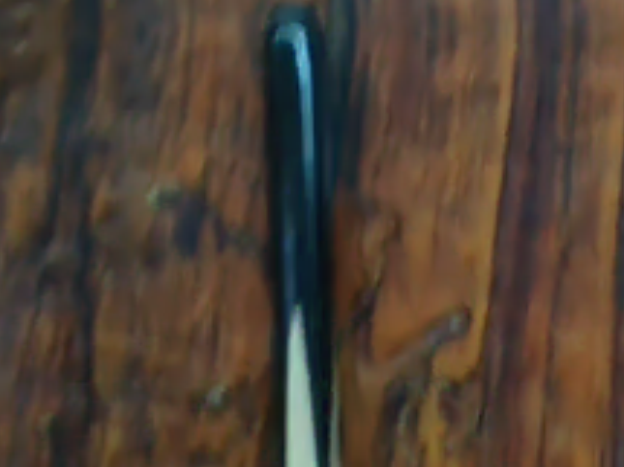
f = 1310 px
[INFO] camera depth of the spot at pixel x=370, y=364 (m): 0.39
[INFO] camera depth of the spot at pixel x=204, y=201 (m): 0.41
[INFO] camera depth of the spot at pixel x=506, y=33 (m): 0.41
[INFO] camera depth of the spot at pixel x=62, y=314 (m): 0.41
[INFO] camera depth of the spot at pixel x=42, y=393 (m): 0.41
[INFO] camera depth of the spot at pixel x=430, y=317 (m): 0.39
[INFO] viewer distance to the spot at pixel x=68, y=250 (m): 0.42
